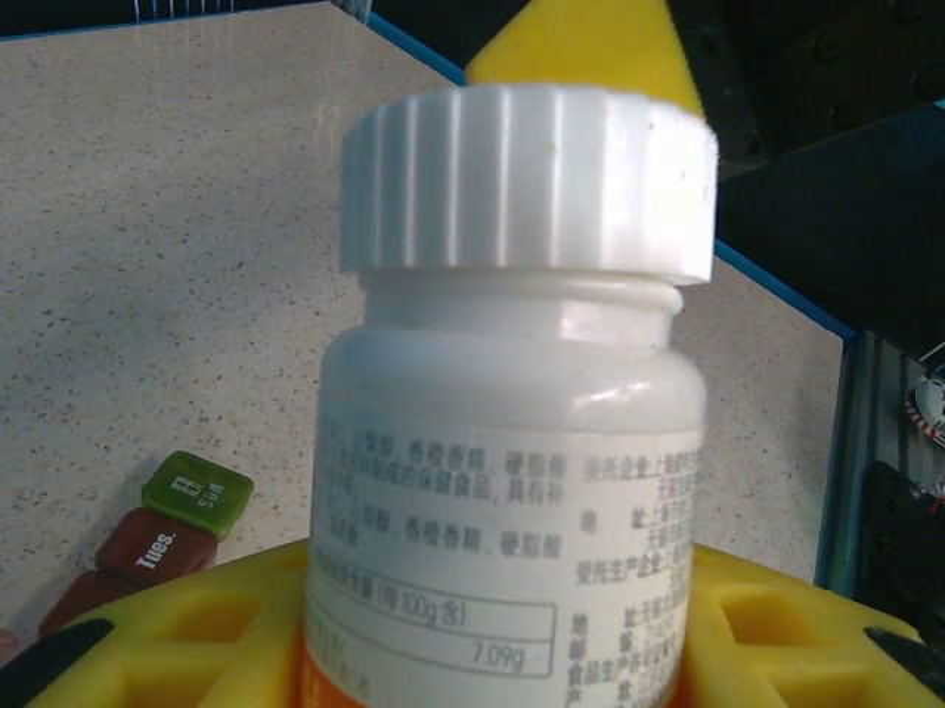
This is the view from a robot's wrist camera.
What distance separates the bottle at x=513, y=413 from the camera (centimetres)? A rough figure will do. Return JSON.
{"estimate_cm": 5}
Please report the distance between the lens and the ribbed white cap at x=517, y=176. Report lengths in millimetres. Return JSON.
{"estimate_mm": 47}
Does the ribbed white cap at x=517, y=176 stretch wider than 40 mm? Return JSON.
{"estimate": false}
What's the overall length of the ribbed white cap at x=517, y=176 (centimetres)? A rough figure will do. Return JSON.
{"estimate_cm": 4}
